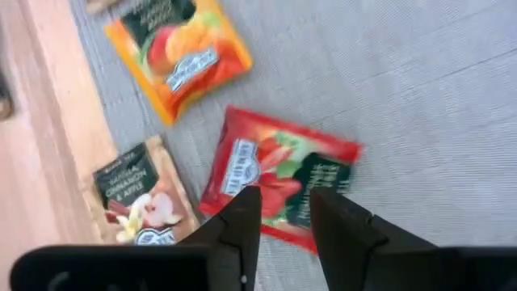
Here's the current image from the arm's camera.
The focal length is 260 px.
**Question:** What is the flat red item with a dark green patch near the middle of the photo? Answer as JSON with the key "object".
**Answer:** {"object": "sachet"}

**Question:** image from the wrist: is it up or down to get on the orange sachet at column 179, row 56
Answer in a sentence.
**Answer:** Go up to aim at the orange sachet at column 179, row 56.

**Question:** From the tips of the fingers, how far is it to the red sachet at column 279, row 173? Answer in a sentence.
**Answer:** It's 3.5 centimetres.

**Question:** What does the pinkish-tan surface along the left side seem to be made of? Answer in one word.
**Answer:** Wood

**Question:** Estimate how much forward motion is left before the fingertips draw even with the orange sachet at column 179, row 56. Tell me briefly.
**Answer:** About 6.7 centimetres.

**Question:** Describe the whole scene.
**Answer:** Several small, colourful sachets lie spread out on a grey surface, with a pinkish-tan surface along the left side. The sachets include a red one near the middle, an orange one above it and a beige and dark green one at the lower left. Black gripper fingers reach in from the bottom, and the image is rather blurry.

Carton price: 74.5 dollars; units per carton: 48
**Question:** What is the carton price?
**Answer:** The carton price is 74.5 dollars.

